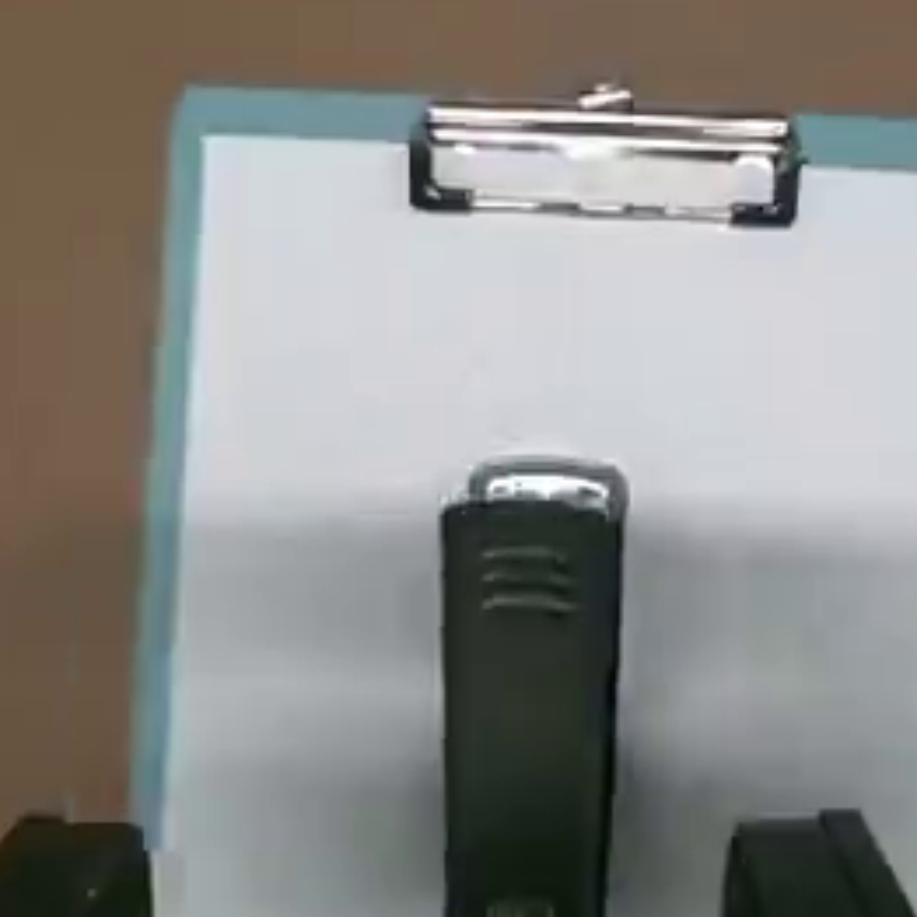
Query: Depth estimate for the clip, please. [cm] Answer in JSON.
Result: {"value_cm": 33.5}
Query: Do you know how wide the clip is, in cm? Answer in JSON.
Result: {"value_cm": 3.0}
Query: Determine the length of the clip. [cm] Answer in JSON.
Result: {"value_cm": 9.5}
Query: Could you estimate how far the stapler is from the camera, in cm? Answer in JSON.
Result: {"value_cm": 27.1}
